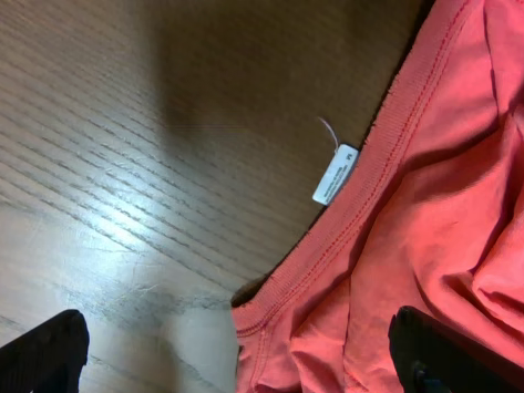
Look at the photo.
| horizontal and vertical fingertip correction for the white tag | 2 inches to the right; 0 inches up |
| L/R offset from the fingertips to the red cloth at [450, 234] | 4 inches to the right |
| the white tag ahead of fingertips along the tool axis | 4 inches |
